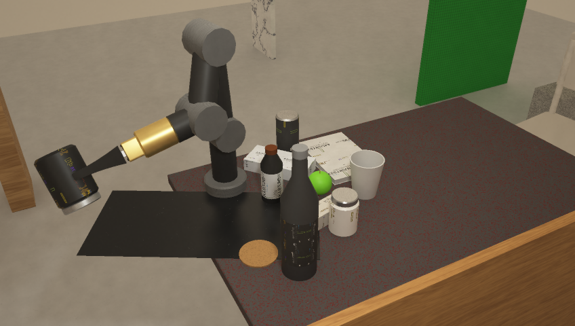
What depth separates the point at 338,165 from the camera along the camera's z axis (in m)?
1.402

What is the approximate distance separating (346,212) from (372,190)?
0.582 ft

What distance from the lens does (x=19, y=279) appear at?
85.31 inches

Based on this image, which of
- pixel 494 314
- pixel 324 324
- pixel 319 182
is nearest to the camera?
pixel 324 324

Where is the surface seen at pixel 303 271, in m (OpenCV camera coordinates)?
(0.033, 0.223, 1.042)

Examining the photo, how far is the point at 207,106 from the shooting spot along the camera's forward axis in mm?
1095

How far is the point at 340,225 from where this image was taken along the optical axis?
115.0cm

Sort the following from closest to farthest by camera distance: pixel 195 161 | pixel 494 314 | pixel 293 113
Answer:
pixel 494 314 < pixel 293 113 < pixel 195 161

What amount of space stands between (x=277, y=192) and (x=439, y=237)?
1.315 ft

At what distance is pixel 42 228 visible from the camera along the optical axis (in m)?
2.452

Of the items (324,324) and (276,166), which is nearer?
(324,324)

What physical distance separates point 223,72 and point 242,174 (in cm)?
30.0

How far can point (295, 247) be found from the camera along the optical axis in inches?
39.68

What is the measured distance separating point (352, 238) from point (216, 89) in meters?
0.457

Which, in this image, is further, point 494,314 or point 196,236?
point 196,236

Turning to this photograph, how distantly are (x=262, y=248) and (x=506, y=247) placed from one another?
53.1 centimetres

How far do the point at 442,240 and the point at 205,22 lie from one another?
724 millimetres

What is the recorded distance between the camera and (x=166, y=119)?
1.106 meters

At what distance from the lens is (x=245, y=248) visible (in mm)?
1136

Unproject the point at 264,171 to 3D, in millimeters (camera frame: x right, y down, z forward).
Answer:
(-57, 21, 1237)

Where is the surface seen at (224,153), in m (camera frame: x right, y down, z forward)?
(-0.157, -0.024, 1.255)

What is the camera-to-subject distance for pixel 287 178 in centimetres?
136.8
